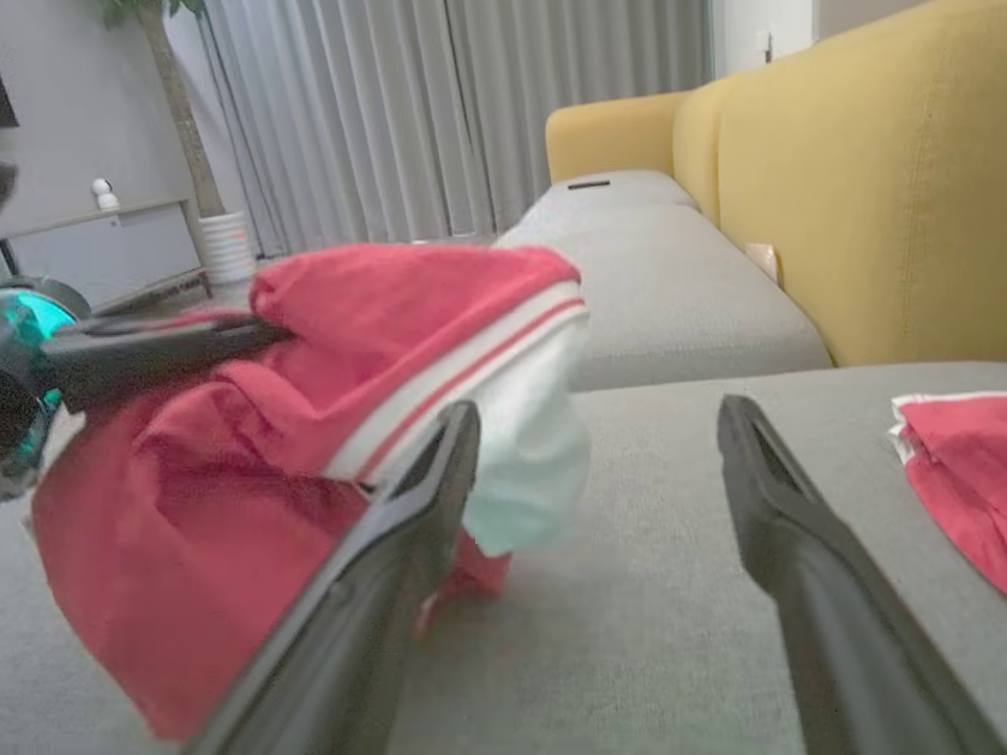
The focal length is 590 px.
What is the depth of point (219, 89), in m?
3.66
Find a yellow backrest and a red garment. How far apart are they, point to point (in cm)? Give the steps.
Yellow backrest: pixel (966, 153), depth ≈ 53.8 cm
Red garment: pixel (192, 516), depth ≈ 19.2 cm
Gap in the image plane ≈ 54.0 cm
Depth gap = 53.8 - 19.2 = 34.6 cm
Straight-line distance = √(gap in the image plane² + depth gap²) = √(54.0² + 34.6²) = 64.1 cm
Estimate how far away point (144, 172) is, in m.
3.08
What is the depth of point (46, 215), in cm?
250.3
